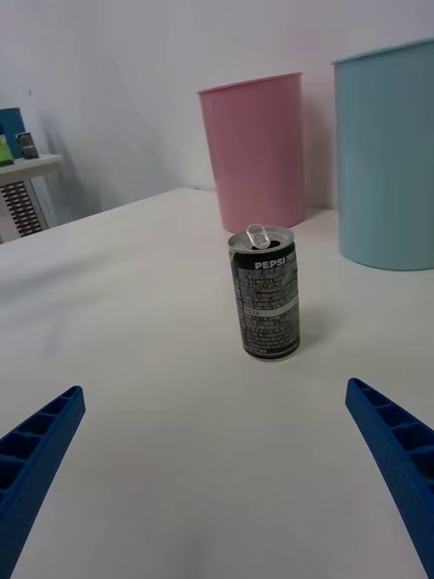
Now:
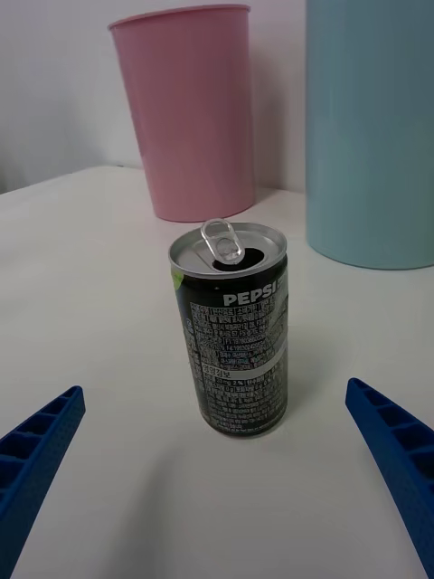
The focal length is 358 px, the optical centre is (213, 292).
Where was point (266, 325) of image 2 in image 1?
[279, 282]
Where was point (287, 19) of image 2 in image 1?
[333, 78]
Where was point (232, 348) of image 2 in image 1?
[260, 295]
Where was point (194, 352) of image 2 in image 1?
[239, 300]
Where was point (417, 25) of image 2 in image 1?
[403, 100]
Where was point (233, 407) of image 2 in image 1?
[261, 336]
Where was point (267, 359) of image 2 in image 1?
[281, 305]
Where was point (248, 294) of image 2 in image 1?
[268, 262]
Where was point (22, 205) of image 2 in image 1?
[120, 219]
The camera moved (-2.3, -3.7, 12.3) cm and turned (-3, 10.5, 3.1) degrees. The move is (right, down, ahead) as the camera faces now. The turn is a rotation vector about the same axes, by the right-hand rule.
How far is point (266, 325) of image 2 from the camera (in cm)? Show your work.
Same point in image 1: (279, 282)
Lens distortion: small
Corrected for the turn = (279, 282) rotated by (3, -10.5, -3.1) degrees = (212, 262)
Shift in y = 262 - 325 = -63 px
Pixels from centre = 262 - 292 = -30 px
Depth = (focal length × move down - pixels from centre × move ahead) / shift = (358 × (-3.7) - (-30) × 12.3) / (-63) = (-1324.6 - (-369)) / (-63) = -955.6 / (-63) = 15.2 cm
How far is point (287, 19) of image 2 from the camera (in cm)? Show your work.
Same point in image 1: (333, 78)
Lens distortion: too large to triangulate
Depth ≈ 41.7 cm
